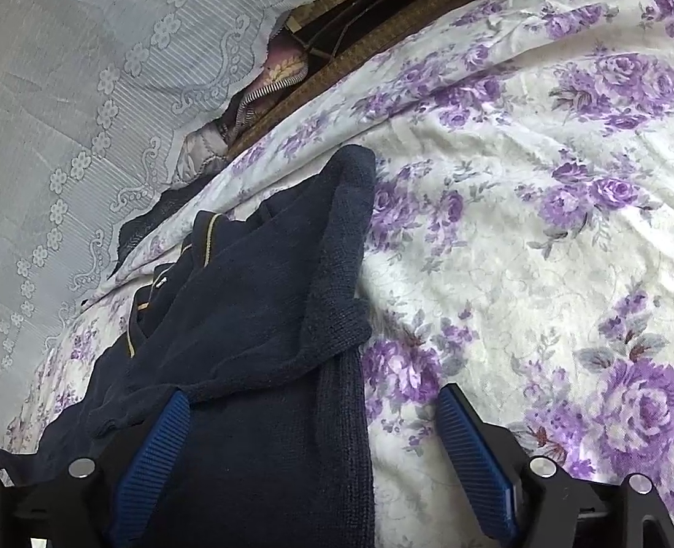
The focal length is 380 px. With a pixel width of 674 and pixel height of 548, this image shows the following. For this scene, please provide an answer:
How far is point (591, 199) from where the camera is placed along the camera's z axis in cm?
11.5

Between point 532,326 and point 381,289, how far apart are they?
0.074 m

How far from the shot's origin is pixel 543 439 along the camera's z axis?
85 mm

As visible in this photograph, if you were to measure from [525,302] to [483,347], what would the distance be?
20mm

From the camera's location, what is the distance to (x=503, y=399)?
0.331 ft

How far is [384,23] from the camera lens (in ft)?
1.450

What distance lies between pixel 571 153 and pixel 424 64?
0.129 m

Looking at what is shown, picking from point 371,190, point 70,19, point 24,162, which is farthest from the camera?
point 24,162

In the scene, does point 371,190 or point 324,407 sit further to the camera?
point 371,190

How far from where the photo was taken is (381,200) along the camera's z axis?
0.214 meters

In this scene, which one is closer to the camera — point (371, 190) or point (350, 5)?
point (371, 190)

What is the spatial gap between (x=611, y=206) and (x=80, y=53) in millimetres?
650

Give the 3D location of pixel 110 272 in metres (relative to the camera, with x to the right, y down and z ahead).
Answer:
(-0.432, -0.006, 0.634)

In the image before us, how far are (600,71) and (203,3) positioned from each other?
18.46 inches

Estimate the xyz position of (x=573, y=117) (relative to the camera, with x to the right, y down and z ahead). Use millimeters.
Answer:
(111, -73, 140)

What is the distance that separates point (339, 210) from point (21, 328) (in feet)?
3.021

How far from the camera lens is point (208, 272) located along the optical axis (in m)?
0.237

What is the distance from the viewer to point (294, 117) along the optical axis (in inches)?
12.61

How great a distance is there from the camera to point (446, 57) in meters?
0.200

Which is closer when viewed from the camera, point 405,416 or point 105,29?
point 405,416

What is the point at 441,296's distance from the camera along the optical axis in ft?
0.463

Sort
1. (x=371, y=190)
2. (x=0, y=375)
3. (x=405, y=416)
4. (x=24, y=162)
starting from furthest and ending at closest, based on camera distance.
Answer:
(x=0, y=375), (x=24, y=162), (x=371, y=190), (x=405, y=416)

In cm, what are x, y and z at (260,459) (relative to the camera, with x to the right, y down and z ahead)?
(-3.0, 7.5, 13.8)
